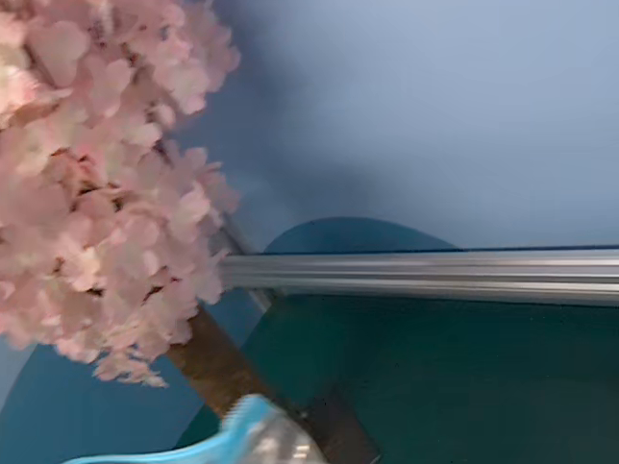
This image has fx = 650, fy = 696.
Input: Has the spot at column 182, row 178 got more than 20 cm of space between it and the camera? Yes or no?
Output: Yes.
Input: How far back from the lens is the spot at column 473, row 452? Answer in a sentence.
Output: Seen from the camera, the spot at column 473, row 452 lies at a depth of 57.1 cm.
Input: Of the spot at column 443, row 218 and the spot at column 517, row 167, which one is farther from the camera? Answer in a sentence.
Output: Seen from the camera, of the spot at column 517, row 167 and the spot at column 443, row 218 the further one is the spot at column 443, row 218.
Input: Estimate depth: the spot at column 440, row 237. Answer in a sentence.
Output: The range from the camera to the spot at column 440, row 237 is 69.0 cm.
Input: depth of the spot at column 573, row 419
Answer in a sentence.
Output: Seen from the camera, the spot at column 573, row 419 lies at a depth of 53.9 cm.
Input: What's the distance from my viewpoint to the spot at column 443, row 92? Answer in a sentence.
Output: From the lens, the spot at column 443, row 92 is about 56.9 cm away.
